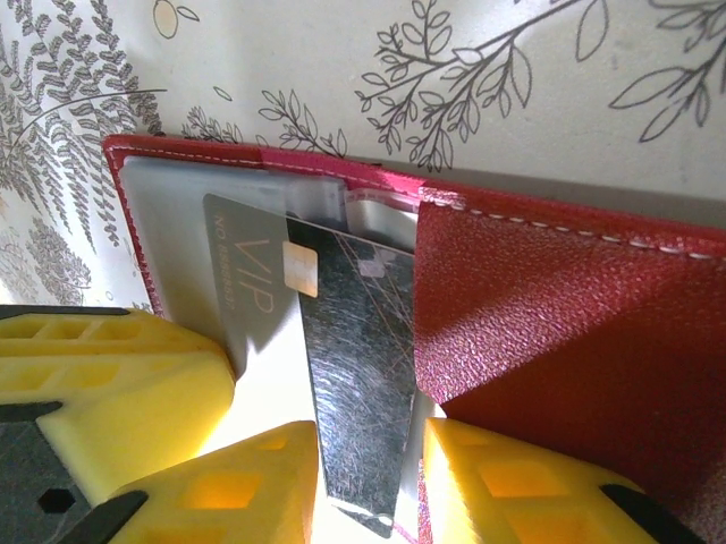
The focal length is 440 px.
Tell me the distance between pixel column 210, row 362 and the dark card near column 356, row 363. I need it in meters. Roughly 0.040 m in a straight line.
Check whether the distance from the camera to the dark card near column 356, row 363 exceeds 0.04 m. yep
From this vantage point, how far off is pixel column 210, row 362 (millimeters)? Maybe 110 mm.
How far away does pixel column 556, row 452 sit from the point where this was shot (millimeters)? Roughly 73 mm from the viewpoint.
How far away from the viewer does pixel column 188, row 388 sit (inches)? It's roughly 4.1 in from the lens.
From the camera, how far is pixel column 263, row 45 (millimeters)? Approximately 85 mm.
